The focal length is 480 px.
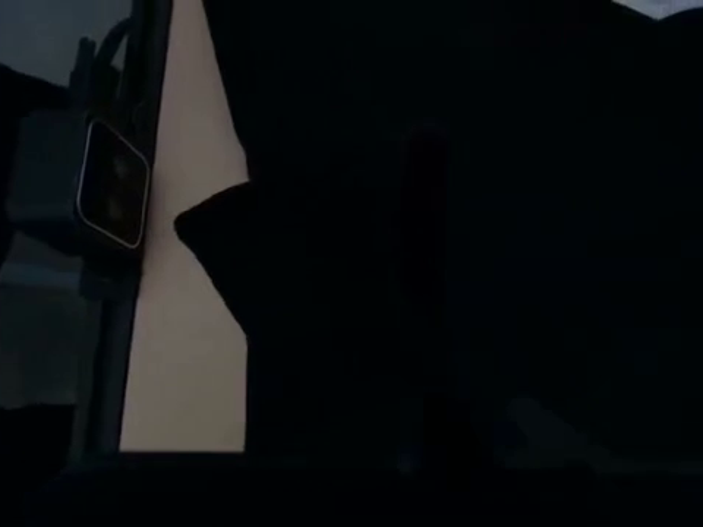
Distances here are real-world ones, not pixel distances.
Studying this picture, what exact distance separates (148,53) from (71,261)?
0.366 feet

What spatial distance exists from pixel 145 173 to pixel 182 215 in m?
0.024

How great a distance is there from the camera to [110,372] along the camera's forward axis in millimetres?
208

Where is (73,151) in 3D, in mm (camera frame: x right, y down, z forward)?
(-98, -40, 174)

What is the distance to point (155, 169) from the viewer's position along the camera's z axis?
0.760 feet

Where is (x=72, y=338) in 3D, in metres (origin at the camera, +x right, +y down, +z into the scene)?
(-0.122, 0.033, 0.214)

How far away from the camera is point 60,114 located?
0.178m

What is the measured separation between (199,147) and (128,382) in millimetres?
113

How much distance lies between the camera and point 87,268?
0.699ft

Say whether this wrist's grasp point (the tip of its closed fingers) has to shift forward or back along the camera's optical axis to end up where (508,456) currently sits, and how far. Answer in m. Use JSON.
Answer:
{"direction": "back", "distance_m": 0.052}

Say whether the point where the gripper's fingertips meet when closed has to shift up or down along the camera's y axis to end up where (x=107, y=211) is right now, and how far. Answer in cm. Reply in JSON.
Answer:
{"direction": "up", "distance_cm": 3.9}

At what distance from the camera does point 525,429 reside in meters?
0.061

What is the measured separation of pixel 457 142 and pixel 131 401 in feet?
0.614

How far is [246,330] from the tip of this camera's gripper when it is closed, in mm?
119

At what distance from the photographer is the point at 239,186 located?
225 mm

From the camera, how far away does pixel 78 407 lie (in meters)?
0.205

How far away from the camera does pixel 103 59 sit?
21.6 centimetres

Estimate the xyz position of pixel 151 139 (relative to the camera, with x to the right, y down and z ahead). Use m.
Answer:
(-0.096, -0.060, 0.235)

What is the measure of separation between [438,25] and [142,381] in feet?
0.739

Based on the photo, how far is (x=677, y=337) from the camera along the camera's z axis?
19.9cm

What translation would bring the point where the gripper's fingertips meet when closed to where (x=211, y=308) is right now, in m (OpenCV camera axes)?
(-0.079, 0.001, 0.107)

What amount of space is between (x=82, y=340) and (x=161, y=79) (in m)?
0.131
